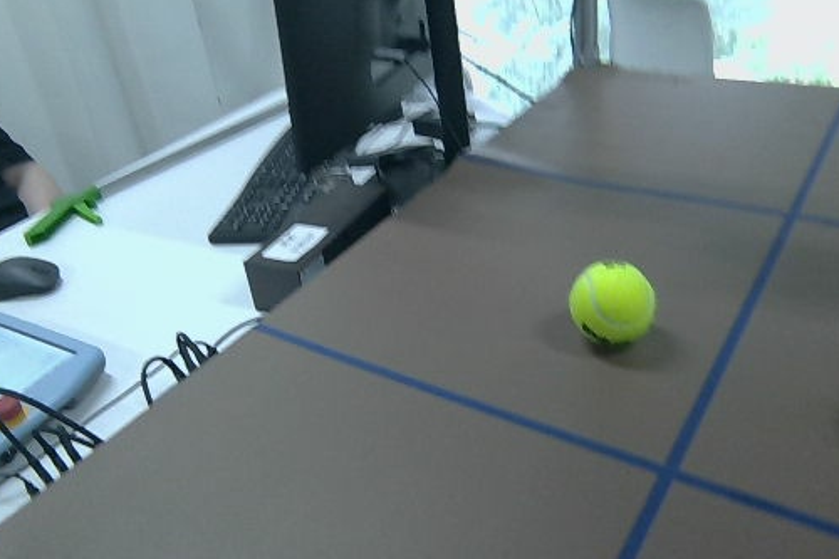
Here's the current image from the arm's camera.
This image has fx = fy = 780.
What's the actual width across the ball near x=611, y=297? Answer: roughly 6.8 centimeters
